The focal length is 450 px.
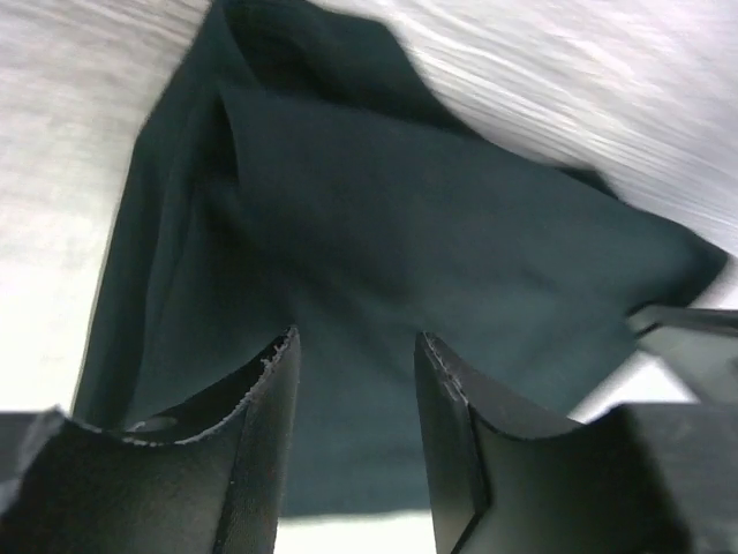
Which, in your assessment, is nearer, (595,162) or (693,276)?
(595,162)

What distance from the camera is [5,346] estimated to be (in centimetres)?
14.8

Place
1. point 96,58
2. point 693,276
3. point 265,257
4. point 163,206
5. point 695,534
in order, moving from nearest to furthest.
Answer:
point 695,534
point 96,58
point 163,206
point 265,257
point 693,276

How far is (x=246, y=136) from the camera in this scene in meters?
0.14

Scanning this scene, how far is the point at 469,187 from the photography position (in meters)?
0.18

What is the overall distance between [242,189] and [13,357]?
0.10 m

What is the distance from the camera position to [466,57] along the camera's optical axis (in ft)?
0.52

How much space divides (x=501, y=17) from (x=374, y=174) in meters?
0.07

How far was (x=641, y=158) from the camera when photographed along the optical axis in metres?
0.23

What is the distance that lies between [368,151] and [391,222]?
1.18 inches

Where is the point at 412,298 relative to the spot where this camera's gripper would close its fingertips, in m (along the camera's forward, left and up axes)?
(0.048, -0.022, 0.010)

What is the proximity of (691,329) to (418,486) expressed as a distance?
0.17m

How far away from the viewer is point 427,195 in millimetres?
176

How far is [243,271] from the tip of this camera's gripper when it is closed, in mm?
49

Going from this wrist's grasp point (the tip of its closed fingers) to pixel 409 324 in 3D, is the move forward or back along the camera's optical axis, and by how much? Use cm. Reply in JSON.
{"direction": "forward", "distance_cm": 5.5}

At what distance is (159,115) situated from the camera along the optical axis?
0.13m

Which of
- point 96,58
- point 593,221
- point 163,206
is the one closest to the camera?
point 96,58

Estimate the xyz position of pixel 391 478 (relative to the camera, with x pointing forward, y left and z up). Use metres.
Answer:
(0.251, -0.012, -0.111)

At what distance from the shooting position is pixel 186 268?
0.15m

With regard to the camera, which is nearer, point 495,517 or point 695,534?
point 695,534

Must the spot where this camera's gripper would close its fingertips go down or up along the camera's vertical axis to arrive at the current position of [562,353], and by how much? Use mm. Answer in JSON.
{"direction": "down", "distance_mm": 23}

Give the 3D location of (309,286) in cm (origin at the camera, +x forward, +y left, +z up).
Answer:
(17.7, 2.4, -0.3)

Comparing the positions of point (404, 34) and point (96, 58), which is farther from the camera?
point (404, 34)

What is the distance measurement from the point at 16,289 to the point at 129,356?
1.59 inches

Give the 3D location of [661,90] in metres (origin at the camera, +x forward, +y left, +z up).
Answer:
(0.204, -0.133, 0.086)

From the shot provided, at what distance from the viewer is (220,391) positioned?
9.0cm

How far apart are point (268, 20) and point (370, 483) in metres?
0.22
